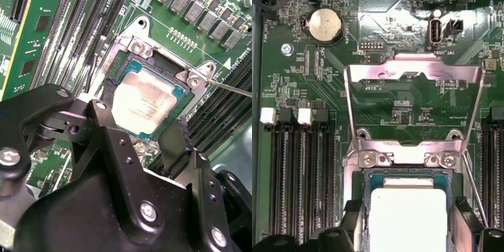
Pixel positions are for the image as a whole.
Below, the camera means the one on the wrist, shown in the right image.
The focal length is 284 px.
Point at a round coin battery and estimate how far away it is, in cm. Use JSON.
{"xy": [325, 28], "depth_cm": 16.7}
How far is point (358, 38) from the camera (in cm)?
17.2
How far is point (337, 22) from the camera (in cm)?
16.7
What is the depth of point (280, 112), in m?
0.153
